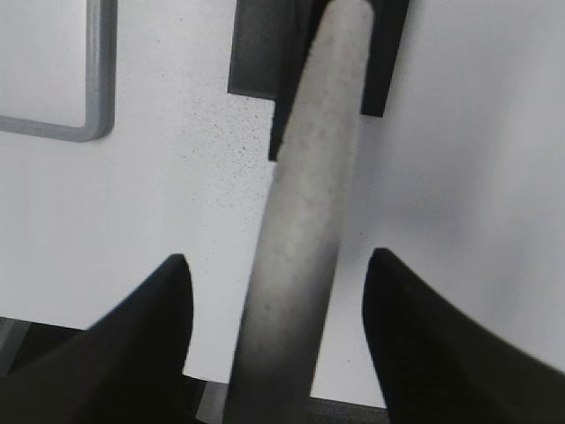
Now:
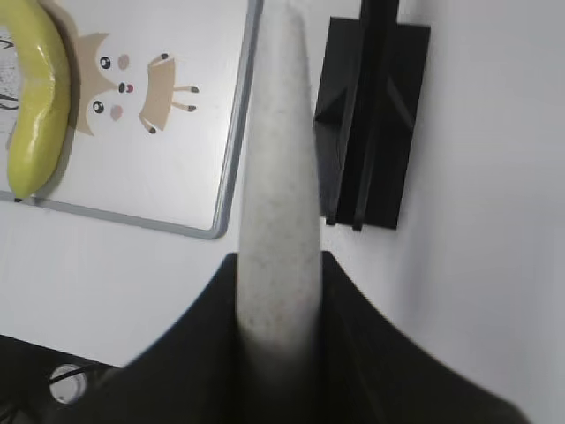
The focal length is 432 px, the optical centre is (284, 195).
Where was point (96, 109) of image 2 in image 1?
out of view
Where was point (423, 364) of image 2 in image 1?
on the gripper
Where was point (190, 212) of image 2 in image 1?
[44, 96]
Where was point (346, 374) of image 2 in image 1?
on the gripper
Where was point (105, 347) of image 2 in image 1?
out of view
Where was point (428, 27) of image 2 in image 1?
out of view
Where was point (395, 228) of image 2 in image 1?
[381, 116]
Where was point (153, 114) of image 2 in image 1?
out of view
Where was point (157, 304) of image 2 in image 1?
[26, 236]
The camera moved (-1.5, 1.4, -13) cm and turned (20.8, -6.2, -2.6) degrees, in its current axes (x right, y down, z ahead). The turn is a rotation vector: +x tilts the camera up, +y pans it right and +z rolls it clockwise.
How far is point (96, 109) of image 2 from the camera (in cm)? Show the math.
In image 1: out of view, so can't triangulate
Depth ≈ 37.4 cm
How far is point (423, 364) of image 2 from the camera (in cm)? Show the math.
In image 1: it moves with the camera, so can't triangulate
Depth ≈ 6.9 cm
